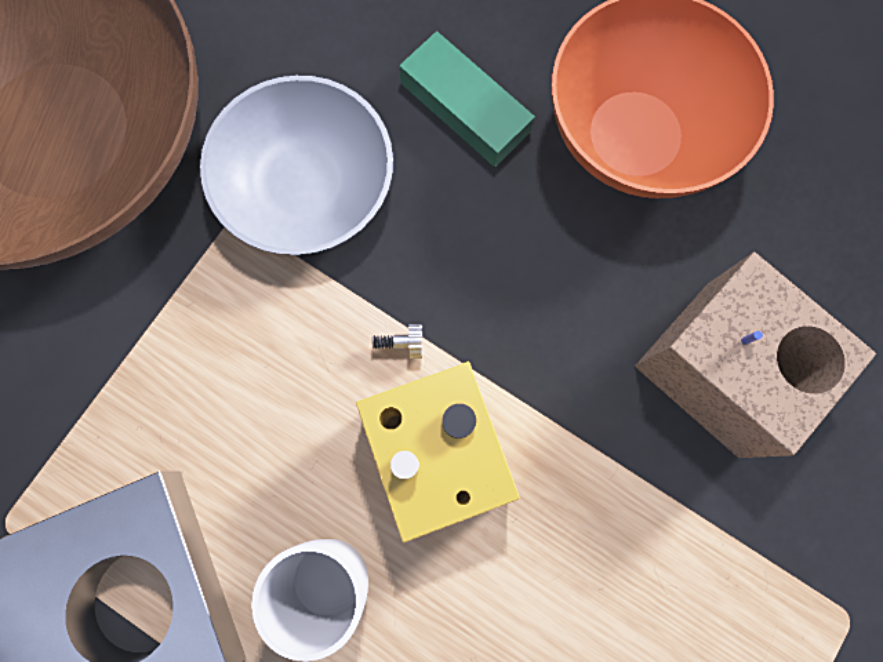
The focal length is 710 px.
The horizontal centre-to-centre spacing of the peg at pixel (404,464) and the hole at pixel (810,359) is 201 millimeters.
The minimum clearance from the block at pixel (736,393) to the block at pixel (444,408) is 93 millimeters.
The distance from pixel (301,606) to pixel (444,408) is 131 millimeters.
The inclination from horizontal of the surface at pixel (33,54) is 22 deg.
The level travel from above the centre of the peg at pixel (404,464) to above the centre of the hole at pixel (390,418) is 23 millimeters.
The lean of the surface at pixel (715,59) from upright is 28 deg.
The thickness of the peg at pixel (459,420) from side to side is 16 millimeters.
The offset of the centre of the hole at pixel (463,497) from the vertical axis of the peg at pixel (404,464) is 31 millimeters.
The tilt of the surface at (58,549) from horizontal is 0 deg.
